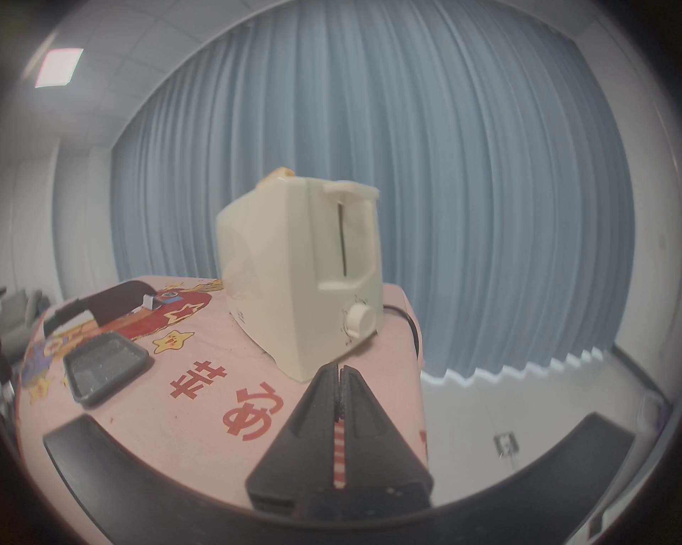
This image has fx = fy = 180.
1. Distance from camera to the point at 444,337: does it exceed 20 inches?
Yes
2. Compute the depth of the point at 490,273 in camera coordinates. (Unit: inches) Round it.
30 inches
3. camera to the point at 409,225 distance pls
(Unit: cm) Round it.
81 centimetres
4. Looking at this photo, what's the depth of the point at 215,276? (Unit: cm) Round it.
111 centimetres
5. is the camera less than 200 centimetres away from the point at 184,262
Yes
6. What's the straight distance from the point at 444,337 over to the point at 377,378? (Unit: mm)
986 millimetres
